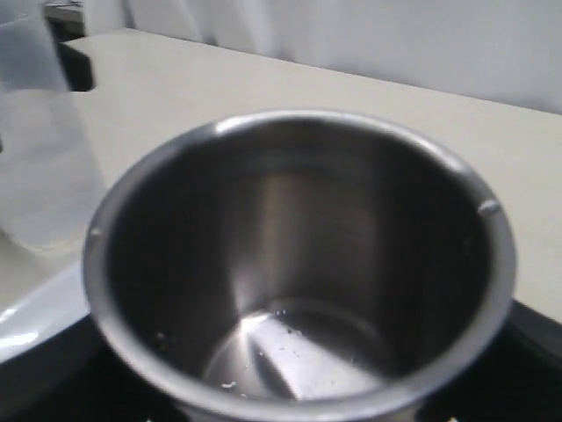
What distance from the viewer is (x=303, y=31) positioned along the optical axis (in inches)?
22.11

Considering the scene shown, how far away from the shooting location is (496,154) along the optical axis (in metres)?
0.352

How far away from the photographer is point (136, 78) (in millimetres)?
566

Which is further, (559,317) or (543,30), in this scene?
(543,30)

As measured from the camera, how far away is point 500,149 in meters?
0.358

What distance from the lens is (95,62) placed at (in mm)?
633

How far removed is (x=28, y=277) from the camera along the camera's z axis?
0.874 ft

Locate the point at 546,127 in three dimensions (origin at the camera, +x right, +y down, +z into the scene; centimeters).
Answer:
(23.5, -5.8, 38.5)

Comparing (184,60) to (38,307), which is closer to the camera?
(38,307)

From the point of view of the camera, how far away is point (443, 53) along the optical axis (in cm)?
45.9

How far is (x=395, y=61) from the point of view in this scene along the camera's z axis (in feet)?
1.638

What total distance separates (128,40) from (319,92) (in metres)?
0.416

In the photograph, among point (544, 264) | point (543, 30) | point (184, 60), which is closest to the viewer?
point (544, 264)

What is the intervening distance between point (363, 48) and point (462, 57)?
0.117m

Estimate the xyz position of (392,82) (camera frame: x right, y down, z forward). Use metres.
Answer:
(0.133, -0.131, 0.514)

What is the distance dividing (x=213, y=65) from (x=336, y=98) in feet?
0.684

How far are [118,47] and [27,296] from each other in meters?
0.554

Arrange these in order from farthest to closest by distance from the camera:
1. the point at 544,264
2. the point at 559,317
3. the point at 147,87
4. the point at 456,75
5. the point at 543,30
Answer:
the point at 147,87 > the point at 456,75 > the point at 543,30 > the point at 544,264 > the point at 559,317

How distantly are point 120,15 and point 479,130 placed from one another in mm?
678

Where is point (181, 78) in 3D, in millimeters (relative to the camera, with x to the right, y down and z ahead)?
(-126, -147, 555)

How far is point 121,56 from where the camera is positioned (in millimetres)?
656

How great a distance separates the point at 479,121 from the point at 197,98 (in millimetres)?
295

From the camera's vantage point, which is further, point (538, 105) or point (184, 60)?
point (184, 60)
